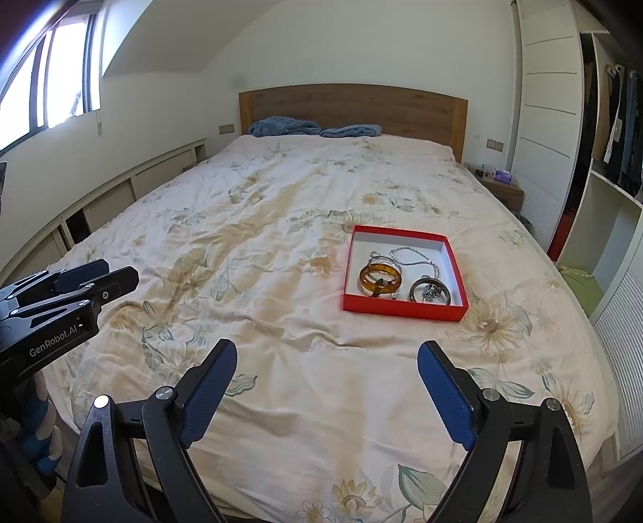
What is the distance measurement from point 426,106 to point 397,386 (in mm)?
1961

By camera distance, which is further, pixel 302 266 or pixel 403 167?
pixel 403 167

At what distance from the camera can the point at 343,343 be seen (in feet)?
1.102

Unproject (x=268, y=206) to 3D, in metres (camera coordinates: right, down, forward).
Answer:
(-0.161, -0.184, 0.648)

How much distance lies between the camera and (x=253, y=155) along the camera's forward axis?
4.294ft

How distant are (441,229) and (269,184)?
0.618m

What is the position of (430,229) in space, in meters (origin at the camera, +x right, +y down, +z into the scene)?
(0.259, -0.111, 0.577)

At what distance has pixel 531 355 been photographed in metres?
0.282

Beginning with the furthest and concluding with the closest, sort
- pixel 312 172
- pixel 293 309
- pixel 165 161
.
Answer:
pixel 165 161 → pixel 312 172 → pixel 293 309

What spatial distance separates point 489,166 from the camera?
1659 mm

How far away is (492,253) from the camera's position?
0.490 meters

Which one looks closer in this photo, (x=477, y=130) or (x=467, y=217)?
(x=467, y=217)

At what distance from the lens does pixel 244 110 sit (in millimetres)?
1694

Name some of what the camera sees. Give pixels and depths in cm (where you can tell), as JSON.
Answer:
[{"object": "dark metal ring", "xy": [429, 290]}, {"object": "shallow red box", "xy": [402, 311], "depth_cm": 36.9}, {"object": "amber bangle", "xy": [380, 276]}, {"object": "silver chain", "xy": [410, 257]}, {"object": "nightstand", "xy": [502, 187], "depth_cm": 140.7}]

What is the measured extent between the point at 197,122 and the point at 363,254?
2254 mm

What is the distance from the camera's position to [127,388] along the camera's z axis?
22.4cm

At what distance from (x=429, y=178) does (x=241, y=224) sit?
844 millimetres

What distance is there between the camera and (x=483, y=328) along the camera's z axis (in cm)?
34.2
